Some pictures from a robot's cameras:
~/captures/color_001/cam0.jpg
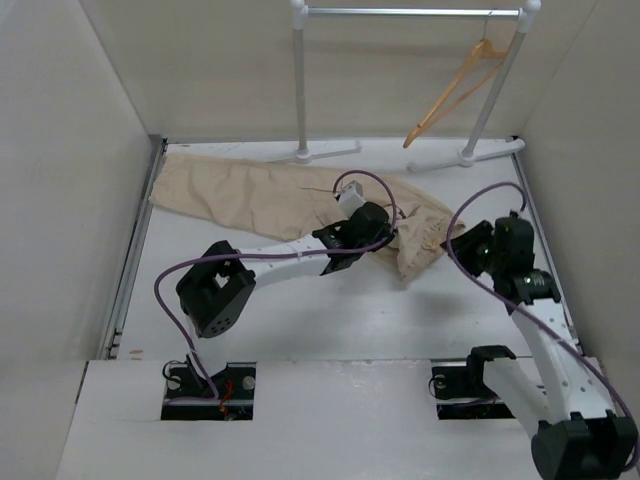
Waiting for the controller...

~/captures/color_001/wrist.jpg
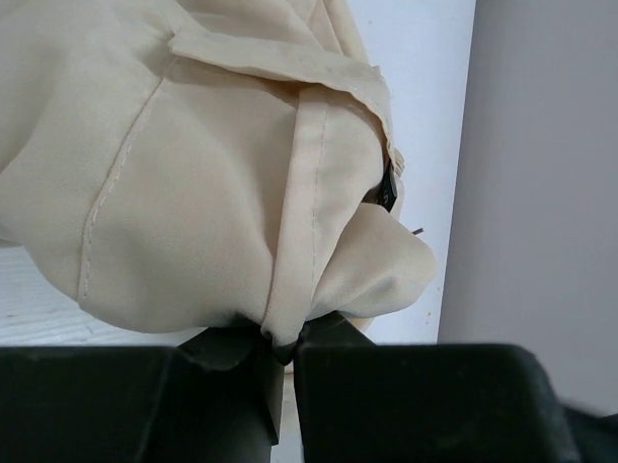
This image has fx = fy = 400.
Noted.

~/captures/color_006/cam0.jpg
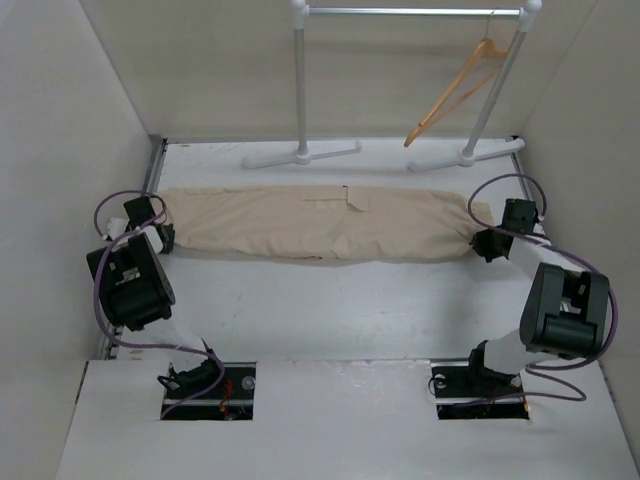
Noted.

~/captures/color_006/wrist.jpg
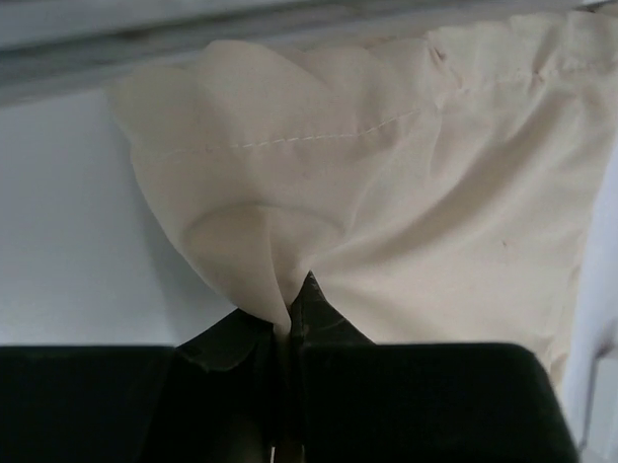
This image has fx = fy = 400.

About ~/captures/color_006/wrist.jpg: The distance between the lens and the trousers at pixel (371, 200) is 157 mm.
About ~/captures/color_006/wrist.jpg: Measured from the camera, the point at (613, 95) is 221 mm away.
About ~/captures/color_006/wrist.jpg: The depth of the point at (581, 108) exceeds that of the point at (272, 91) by 86 mm.
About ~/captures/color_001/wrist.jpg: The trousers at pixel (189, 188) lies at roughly 104 mm from the camera.
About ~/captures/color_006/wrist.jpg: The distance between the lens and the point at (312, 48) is 135 mm.
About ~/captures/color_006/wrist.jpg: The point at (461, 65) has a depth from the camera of 166 mm.
